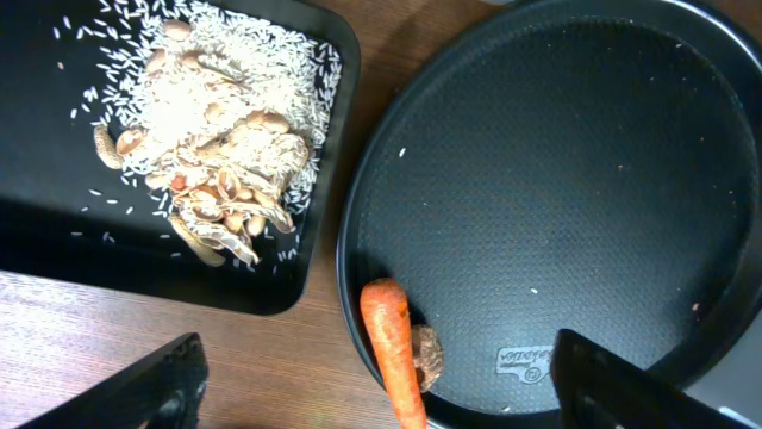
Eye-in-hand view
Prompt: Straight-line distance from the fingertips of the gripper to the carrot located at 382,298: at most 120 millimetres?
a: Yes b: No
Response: b

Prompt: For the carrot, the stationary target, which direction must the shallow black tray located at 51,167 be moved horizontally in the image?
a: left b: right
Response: b

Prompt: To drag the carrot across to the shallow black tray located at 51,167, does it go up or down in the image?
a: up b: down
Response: a

